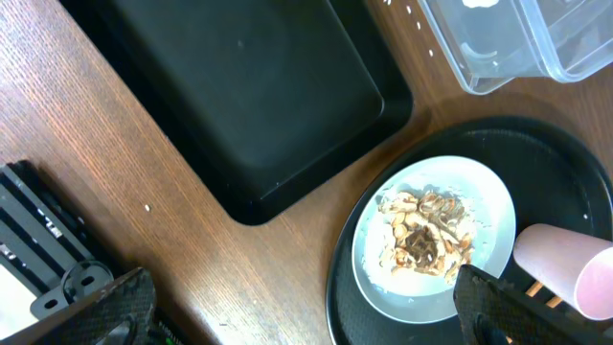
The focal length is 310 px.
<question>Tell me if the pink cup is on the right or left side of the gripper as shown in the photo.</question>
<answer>right</answer>
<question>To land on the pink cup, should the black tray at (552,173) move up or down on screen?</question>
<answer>down</answer>
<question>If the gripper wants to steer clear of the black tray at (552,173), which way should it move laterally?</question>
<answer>left</answer>
